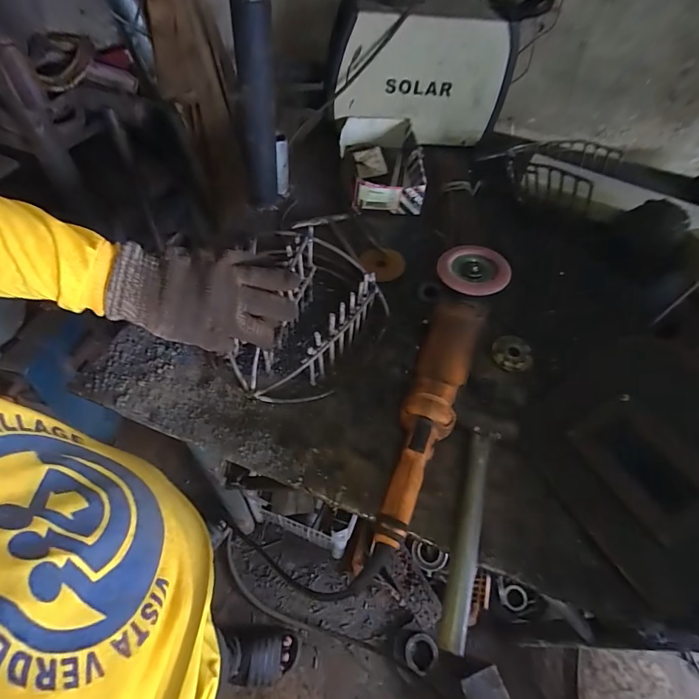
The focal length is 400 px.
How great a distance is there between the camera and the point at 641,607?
0.358 metres

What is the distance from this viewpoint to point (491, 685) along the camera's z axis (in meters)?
0.930

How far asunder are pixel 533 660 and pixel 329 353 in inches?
43.47

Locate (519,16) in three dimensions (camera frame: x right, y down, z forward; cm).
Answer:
(31.9, -62.6, 74.2)

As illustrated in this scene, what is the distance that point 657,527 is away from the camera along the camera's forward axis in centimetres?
37.4

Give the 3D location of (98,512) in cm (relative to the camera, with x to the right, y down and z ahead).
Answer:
(-16.7, 10.9, 26.4)

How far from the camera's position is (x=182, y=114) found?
0.957 metres

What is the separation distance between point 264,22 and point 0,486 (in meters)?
0.540

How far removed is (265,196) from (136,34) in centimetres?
56.8

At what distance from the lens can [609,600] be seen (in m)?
0.368

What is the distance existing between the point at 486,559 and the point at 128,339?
0.488 metres

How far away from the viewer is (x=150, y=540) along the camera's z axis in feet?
0.950

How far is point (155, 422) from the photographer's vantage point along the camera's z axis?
44.6 cm

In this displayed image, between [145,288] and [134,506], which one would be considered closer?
[134,506]

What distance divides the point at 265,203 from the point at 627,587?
723 mm

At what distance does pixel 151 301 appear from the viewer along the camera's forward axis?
37.2cm

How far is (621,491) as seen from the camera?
0.400m

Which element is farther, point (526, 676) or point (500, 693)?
point (526, 676)

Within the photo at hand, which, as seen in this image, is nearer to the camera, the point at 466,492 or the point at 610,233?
the point at 466,492

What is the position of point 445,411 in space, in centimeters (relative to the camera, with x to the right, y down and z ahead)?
(10.3, 6.7, 42.5)

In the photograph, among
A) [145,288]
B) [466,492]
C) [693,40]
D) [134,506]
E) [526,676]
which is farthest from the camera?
[526,676]

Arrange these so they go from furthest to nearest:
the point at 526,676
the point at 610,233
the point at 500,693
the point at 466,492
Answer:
the point at 526,676
the point at 500,693
the point at 610,233
the point at 466,492

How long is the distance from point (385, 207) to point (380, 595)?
1027mm
